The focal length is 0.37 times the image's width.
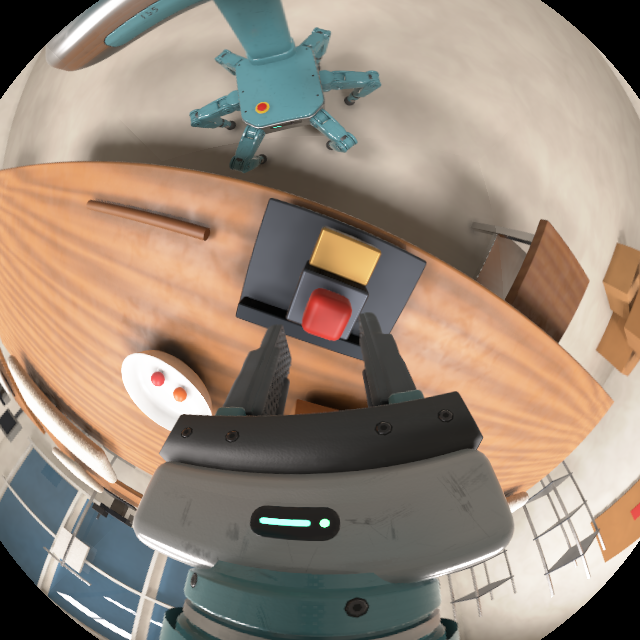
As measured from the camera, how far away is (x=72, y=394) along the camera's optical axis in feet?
1.421

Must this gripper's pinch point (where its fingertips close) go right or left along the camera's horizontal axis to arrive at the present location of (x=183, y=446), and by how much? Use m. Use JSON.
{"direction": "left", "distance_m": 0.044}

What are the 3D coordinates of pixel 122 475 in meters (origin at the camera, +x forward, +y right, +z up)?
(2.200, -3.178, -2.502)

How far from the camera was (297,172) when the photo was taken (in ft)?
2.798

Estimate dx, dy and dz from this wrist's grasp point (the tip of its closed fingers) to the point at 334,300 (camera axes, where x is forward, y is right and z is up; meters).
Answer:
(0.018, 0.008, 0.026)

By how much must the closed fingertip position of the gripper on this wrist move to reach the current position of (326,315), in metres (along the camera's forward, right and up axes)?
(0.018, 0.003, 0.015)

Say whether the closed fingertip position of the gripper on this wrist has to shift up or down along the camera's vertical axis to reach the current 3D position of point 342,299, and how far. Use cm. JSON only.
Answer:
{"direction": "up", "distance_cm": 2.7}

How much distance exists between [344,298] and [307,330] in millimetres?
38

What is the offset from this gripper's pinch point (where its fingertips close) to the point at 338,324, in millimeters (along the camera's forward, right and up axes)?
(21, 12, 8)

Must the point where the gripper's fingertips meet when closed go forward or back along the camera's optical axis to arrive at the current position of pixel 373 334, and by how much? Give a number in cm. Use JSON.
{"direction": "back", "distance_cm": 3.6}

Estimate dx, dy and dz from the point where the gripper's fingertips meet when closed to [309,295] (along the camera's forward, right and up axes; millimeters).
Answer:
(42, -11, 32)

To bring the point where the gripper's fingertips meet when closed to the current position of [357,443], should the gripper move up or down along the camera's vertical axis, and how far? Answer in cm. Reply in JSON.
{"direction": "down", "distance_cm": 2.0}

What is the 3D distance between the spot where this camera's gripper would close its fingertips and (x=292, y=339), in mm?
151

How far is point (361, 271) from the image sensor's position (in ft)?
0.640

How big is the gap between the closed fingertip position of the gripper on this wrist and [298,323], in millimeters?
59

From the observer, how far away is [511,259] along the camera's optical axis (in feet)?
2.502

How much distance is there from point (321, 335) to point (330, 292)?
34 mm

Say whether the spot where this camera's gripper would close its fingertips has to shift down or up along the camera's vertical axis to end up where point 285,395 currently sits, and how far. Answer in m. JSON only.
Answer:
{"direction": "down", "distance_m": 0.030}

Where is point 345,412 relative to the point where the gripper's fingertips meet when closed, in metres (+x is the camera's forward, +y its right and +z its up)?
(-0.090, 0.005, -0.015)

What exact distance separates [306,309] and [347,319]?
1.26 inches
